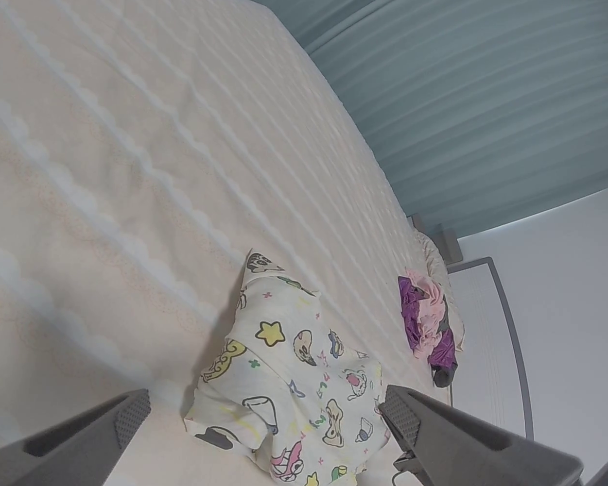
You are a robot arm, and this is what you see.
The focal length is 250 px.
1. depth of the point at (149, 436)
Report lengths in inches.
Depth: 4.9 in.
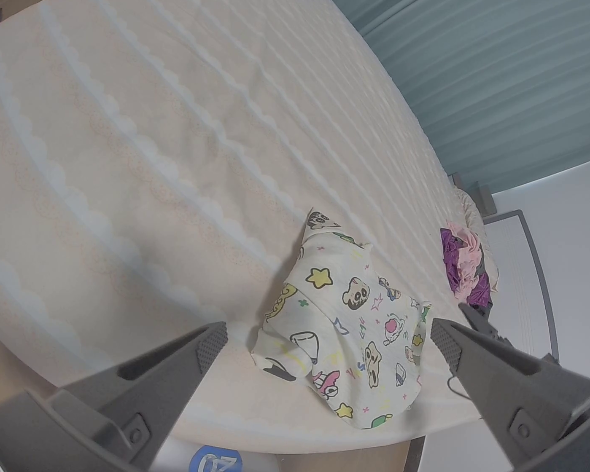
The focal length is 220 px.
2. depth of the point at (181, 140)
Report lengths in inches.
Depth: 7.7 in.
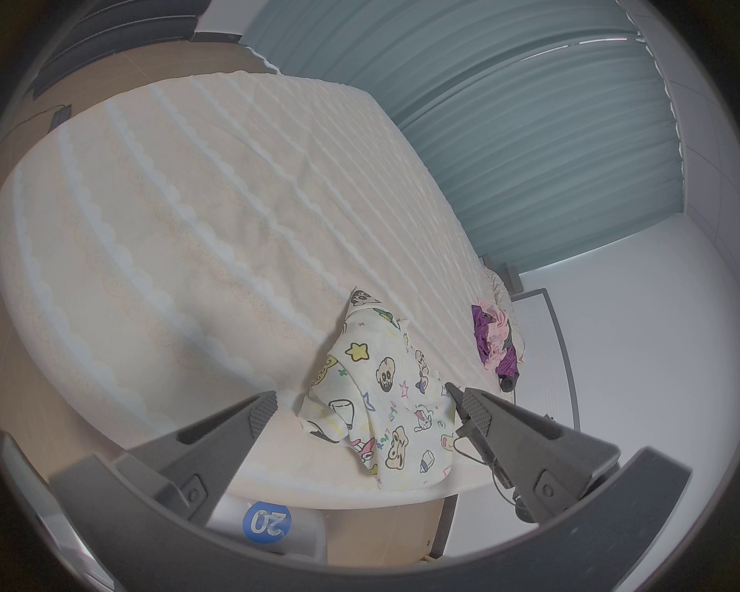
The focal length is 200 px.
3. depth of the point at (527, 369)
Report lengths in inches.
Depth: 46.8 in.
